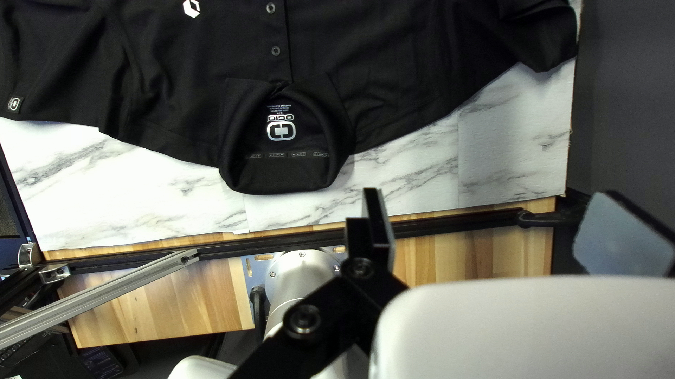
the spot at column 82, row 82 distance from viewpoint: 47.1cm
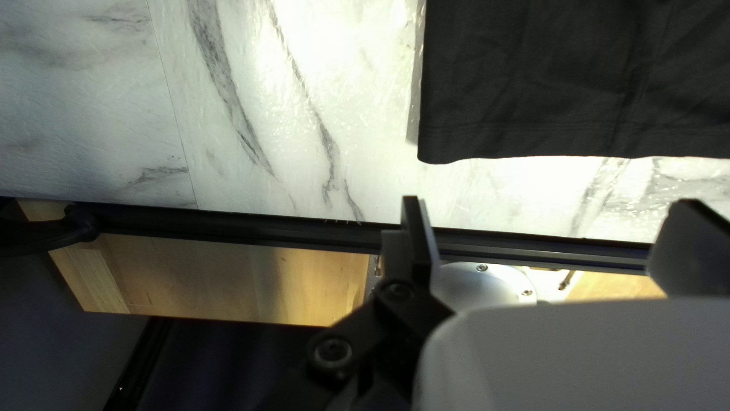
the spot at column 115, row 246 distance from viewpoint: 36.3cm
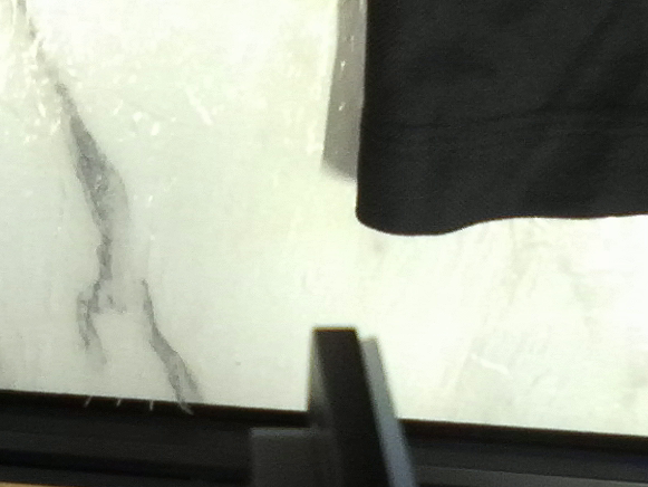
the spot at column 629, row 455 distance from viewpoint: 34.1cm
